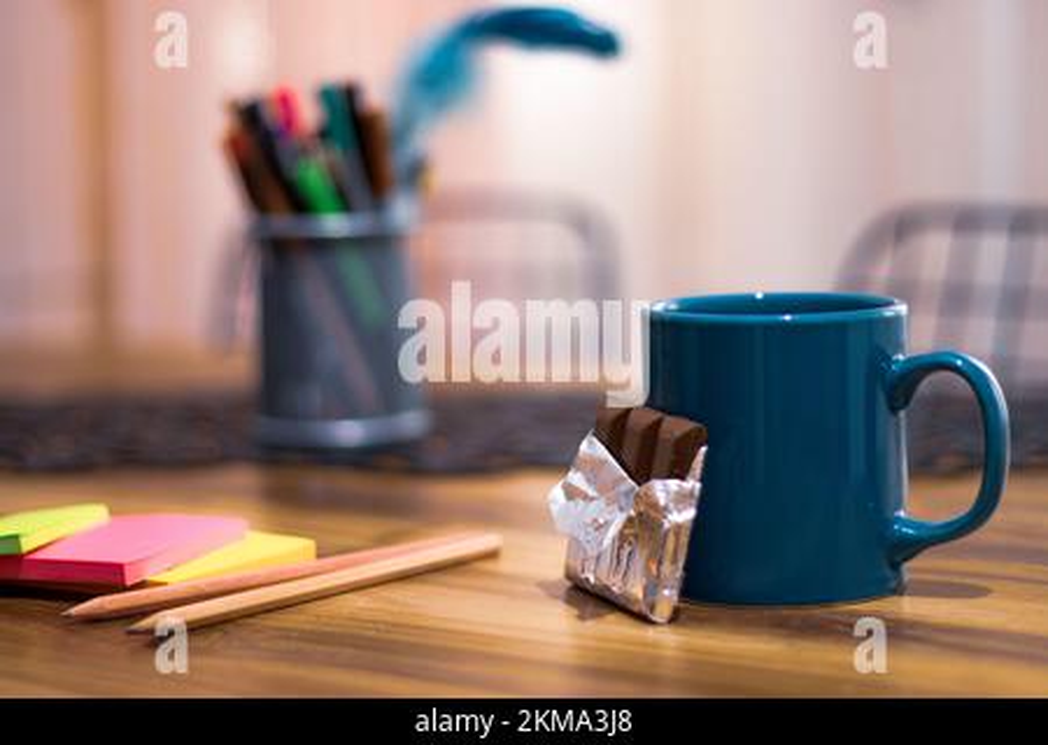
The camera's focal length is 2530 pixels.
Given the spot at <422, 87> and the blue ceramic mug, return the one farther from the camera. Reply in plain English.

Looking at the spot at <422, 87> and the blue ceramic mug, the one further back is the spot at <422, 87>.

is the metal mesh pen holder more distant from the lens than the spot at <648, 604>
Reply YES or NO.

YES

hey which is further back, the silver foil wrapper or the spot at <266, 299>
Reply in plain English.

Of the silver foil wrapper and the spot at <266, 299>, the one sitting further away is the spot at <266, 299>.

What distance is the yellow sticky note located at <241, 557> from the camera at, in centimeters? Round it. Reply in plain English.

From the lens, the yellow sticky note located at <241, 557> is about 81 centimeters away.

